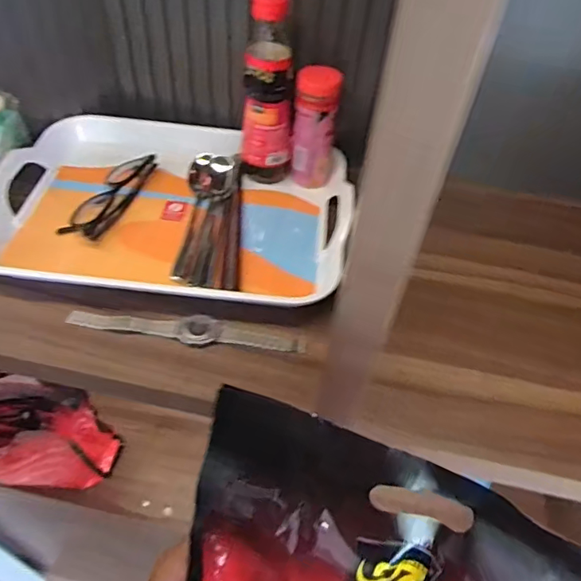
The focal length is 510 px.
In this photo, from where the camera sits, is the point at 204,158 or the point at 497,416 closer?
the point at 497,416

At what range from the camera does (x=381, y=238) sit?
25.9 cm

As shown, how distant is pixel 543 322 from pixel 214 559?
0.411m

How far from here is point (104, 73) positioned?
0.605 metres

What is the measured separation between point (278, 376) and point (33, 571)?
113.6 cm

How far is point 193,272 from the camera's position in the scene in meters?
0.503

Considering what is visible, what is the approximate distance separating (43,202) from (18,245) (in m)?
0.053

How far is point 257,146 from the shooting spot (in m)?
0.564

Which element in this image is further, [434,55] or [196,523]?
[196,523]

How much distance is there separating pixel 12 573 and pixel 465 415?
120.8 cm

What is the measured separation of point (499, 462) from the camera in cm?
40.2

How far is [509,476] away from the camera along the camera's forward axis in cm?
39.3

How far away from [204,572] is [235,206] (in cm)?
36.9

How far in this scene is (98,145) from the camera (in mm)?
645

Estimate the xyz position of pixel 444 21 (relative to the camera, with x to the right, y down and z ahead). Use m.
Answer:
(0.055, -0.096, 0.180)

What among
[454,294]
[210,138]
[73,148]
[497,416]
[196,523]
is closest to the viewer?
[196,523]

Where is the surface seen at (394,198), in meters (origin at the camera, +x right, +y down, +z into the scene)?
(0.049, -0.044, 0.241)

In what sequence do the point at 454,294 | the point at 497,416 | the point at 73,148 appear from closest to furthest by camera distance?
the point at 497,416 < the point at 454,294 < the point at 73,148

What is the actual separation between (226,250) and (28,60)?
1.002ft

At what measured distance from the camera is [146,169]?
1.905 ft

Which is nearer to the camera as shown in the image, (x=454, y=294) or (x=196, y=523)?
(x=196, y=523)

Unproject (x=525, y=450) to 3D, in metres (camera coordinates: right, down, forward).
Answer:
(0.192, 0.130, 0.414)

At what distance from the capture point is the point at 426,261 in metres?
0.553
